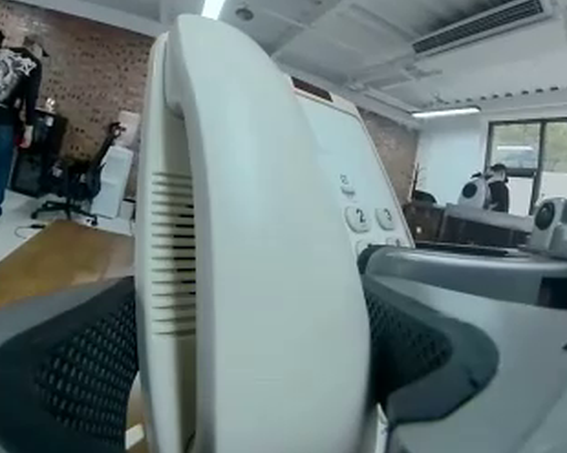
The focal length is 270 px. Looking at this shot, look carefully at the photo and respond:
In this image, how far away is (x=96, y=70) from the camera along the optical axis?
260.4 centimetres

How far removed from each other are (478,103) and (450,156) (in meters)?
1.021

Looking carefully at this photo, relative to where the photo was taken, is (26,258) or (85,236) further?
(85,236)

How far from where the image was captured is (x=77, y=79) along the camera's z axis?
2.545 meters

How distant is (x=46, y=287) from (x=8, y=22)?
14.093 ft

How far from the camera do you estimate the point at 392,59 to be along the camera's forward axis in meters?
3.001

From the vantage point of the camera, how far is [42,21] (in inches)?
82.39

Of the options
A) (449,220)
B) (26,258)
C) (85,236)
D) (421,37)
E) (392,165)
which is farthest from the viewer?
(392,165)

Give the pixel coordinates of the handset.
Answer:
[256,344]

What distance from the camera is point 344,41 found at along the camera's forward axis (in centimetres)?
281.0

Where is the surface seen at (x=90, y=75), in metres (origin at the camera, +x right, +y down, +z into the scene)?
(-2.454, -1.749, 2.600)

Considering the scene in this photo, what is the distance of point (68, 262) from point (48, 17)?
3985 millimetres

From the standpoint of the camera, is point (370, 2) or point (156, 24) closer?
point (370, 2)

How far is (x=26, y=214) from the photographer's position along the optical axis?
6.785 ft

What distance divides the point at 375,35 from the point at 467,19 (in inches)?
43.80

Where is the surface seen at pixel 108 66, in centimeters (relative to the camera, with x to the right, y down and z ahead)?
(-223.8, -190.0, 265.6)

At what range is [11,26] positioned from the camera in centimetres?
192.1

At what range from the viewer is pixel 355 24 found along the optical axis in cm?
242.2
